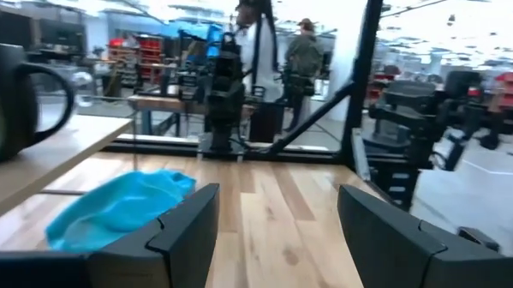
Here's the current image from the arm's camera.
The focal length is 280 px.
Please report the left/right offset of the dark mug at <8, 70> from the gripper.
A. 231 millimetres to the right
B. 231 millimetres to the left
B
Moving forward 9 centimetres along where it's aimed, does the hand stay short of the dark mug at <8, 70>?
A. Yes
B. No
A
